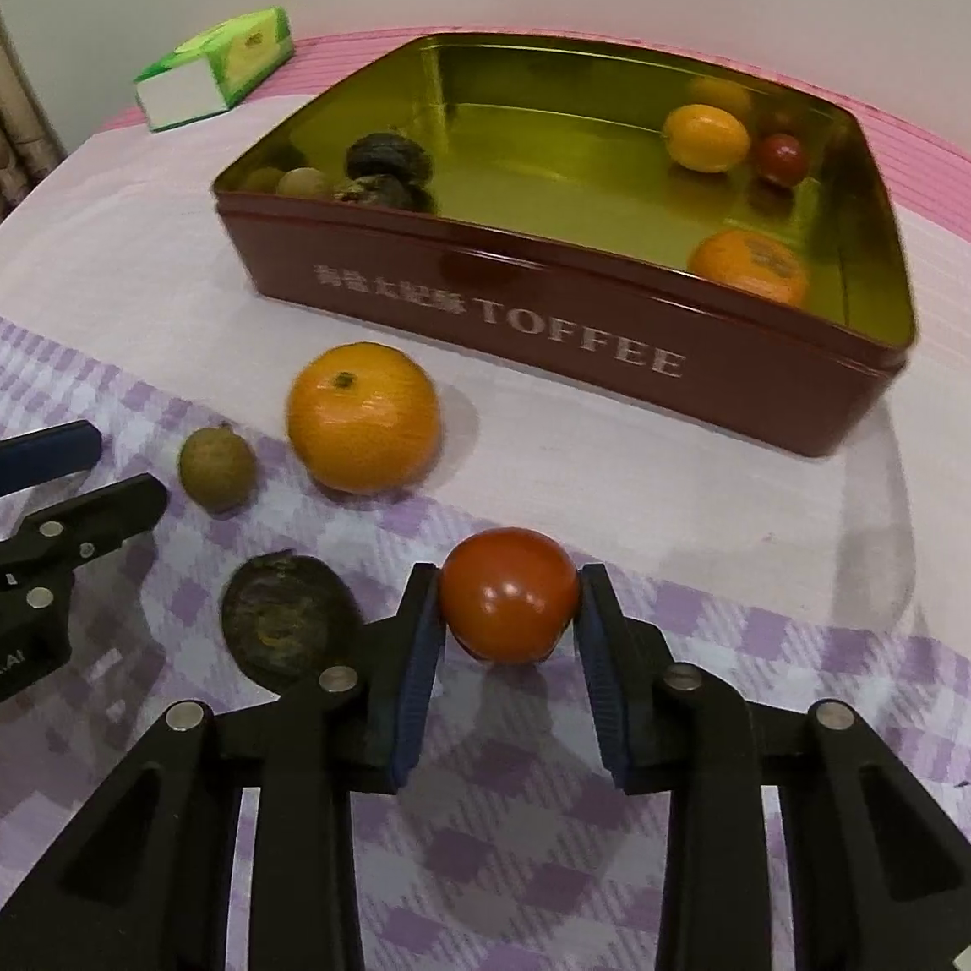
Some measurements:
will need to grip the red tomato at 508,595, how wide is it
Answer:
Approximately 2.9cm.
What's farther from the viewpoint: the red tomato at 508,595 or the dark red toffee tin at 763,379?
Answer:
The dark red toffee tin.
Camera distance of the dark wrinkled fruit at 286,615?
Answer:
Approximately 10.6cm.
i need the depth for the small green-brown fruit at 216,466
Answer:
Approximately 13.0cm.
